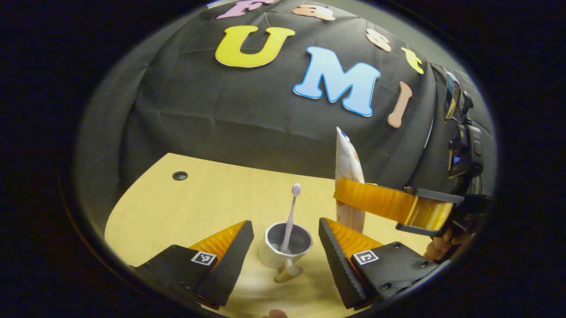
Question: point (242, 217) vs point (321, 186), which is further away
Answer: Of point (242, 217) and point (321, 186), the more remote from the camera is point (321, 186).

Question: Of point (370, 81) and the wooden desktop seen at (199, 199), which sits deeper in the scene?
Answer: Depth comparison of point (370, 81) and the wooden desktop seen at (199, 199): the farther is point (370, 81).

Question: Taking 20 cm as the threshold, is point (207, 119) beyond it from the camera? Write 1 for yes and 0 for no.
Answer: 1

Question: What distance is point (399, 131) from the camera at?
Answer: The distance from the camera to point (399, 131) is 63.3 cm.

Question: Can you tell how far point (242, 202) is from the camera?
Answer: Measured from the camera, point (242, 202) is 39.8 cm away.

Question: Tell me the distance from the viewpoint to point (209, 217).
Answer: From the lens, point (209, 217) is about 30.6 cm away.

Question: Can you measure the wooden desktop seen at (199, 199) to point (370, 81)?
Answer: The actual distance between the wooden desktop seen at (199, 199) and point (370, 81) is close to 91.7 cm.

